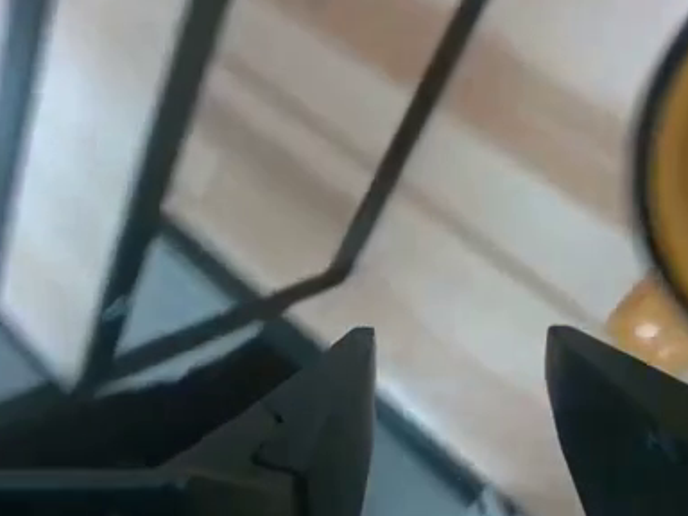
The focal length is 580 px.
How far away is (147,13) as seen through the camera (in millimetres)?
138

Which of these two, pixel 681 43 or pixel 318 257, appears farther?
pixel 318 257

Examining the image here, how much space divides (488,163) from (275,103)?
0.120 metres

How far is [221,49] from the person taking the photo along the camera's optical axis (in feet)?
1.045

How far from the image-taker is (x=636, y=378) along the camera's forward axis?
0.077 metres

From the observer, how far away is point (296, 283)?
0.293 meters

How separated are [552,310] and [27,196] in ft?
0.659

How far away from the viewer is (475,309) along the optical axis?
0.268 m

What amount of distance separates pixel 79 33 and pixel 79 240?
5.7 centimetres

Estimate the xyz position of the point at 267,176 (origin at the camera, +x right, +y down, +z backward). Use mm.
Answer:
(-40, -44, -319)

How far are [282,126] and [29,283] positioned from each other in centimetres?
15.4

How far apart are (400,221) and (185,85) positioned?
15.3 cm

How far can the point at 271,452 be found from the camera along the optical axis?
0.063 m

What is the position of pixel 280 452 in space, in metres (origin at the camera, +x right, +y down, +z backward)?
(-0.007, 0.021, -0.063)

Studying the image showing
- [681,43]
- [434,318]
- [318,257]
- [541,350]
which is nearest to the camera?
[681,43]

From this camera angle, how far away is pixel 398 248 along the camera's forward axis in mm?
284

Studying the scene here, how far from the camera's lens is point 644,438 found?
0.068 m

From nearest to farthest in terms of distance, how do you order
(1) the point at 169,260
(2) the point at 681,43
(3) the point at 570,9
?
(2) the point at 681,43 < (3) the point at 570,9 < (1) the point at 169,260

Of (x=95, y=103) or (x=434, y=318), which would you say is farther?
(x=434, y=318)

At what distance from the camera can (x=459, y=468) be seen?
0.958ft

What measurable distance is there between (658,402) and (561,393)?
27mm

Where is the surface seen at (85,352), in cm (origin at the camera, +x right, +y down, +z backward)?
(-7.7, 2.8, -18.3)

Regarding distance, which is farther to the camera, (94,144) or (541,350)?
(541,350)
